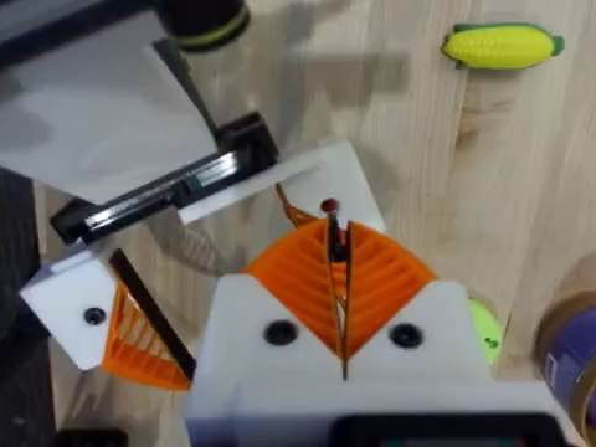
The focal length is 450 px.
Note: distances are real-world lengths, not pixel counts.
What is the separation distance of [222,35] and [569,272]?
456 millimetres

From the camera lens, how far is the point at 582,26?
1.203 ft

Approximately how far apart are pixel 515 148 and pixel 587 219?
4.26 inches

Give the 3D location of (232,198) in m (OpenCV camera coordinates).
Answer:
(-0.029, -0.012, 0.207)

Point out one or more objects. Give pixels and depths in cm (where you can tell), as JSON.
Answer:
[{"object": "vegetable", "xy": [503, 46], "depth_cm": 34.2}, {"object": "thin screw", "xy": [329, 207]}]

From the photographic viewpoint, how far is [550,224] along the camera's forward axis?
0.422 metres

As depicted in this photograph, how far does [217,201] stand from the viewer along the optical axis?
0.678 ft

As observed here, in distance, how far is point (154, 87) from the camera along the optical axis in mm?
137

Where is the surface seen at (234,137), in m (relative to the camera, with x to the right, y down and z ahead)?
(-0.028, -0.038, 0.200)

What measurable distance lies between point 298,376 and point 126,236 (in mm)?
330

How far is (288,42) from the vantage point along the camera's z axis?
1.198ft

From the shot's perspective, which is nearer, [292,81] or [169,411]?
[292,81]

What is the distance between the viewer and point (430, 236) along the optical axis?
1.385ft

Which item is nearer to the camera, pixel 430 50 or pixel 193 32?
pixel 193 32

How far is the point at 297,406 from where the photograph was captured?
10.5 cm

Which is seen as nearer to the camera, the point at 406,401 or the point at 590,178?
the point at 406,401

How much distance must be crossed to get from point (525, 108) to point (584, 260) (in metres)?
0.170

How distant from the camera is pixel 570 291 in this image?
44.6 cm
